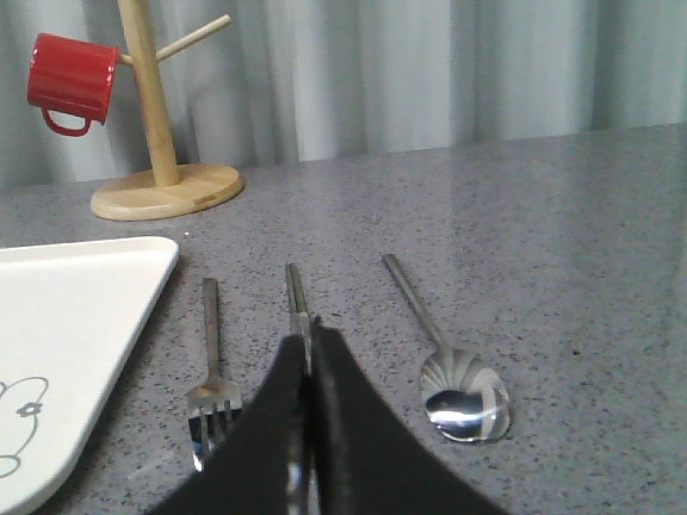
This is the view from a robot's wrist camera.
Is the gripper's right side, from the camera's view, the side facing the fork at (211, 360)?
No
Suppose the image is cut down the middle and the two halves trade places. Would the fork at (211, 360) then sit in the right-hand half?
Yes
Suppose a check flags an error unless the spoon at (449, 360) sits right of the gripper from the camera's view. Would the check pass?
Yes
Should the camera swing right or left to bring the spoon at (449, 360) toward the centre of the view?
Right
